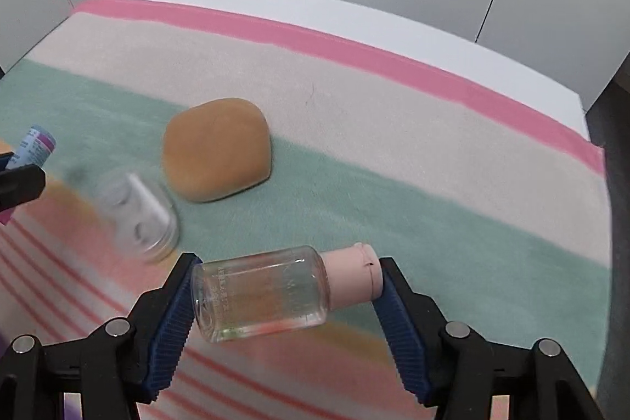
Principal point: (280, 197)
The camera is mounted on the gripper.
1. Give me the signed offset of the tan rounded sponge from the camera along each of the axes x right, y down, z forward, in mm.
(-36, -16, 179)
